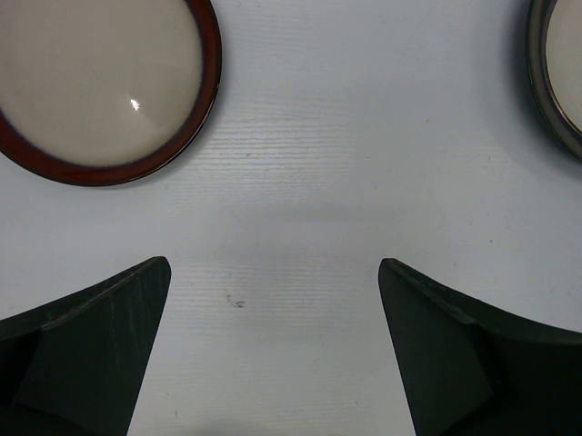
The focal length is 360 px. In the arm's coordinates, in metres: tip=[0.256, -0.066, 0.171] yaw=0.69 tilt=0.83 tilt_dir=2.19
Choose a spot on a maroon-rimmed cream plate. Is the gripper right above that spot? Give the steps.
Maroon-rimmed cream plate: pixel (23, 144)
Spot straight below the gripper: (266, 232)
Error right in the image ~ -0.193 m
Error up in the image ~ 0.070 m
Image right, in the arm's axes = (cos(yaw), sin(yaw)) = (cos(0.69), sin(0.69)) = (0.771, 0.637)
Image up, in the arm's axes = (-sin(yaw), cos(yaw)) = (-0.637, 0.771)
Move = error right * image right + error up * image up = -0.193 * (0.771, 0.637) + 0.070 * (-0.637, 0.771) = (-0.193, -0.069) m
Target = tip + move = (0.256, -0.066) + (-0.193, -0.069) = (0.063, -0.135) m
Length of the move = sqrt((-0.193)**2 + (-0.069)**2) = 0.205 m
Lined up (within 0.02 m)? 0.205 >= 0.02, so no
